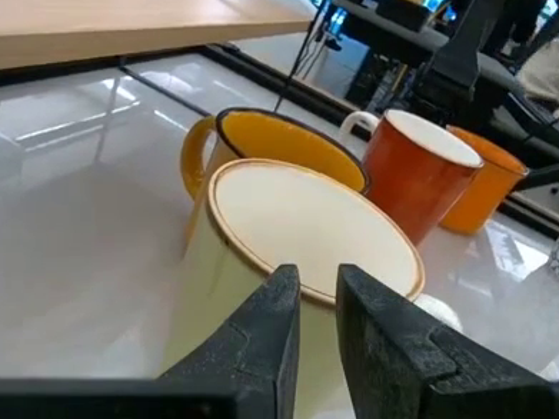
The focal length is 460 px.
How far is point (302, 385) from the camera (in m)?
0.183
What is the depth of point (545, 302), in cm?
50.6
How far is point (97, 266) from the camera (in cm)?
29.4
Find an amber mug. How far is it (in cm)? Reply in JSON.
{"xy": [263, 135], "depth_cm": 35.2}
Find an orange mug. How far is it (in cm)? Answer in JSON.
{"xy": [505, 170], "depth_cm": 53.3}
